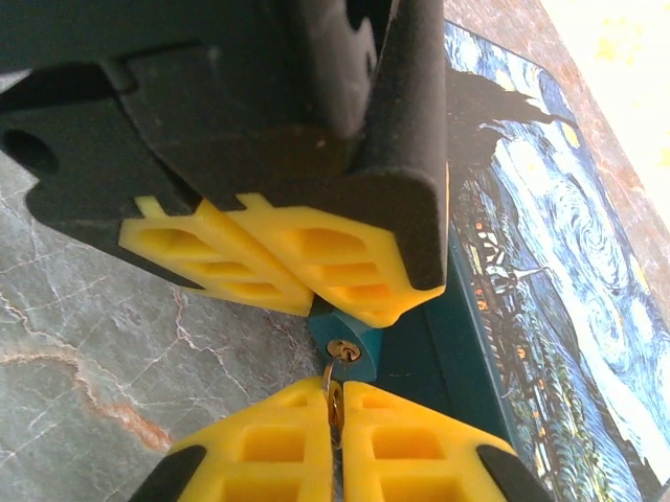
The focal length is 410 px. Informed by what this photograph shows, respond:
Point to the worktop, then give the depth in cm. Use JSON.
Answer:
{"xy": [94, 336], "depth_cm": 12.8}

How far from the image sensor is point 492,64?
6.67 inches

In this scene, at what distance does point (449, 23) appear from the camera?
16.1 cm

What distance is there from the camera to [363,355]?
0.317ft

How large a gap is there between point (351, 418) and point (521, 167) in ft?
0.37

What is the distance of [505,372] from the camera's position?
0.313 ft

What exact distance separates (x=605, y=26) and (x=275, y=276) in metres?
0.56

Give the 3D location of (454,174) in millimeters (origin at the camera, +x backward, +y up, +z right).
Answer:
(-119, 21, 34)

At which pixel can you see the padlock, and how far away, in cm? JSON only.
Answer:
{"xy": [352, 337], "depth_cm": 9.2}

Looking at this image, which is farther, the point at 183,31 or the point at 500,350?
the point at 500,350

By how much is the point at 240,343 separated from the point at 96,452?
54mm

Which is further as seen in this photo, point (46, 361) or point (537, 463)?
point (46, 361)

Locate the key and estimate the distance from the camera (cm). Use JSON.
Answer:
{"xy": [333, 385], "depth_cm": 8.9}

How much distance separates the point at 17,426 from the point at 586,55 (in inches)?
23.30

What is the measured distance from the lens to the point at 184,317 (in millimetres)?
145

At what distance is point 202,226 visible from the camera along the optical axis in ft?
0.18

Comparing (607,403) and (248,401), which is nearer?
(607,403)

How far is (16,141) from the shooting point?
0.05 meters

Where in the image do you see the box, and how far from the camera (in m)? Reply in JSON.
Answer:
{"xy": [566, 261], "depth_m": 0.138}

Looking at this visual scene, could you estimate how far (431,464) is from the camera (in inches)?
2.37

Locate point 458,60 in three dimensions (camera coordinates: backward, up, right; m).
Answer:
(-0.153, 0.071, 0.045)
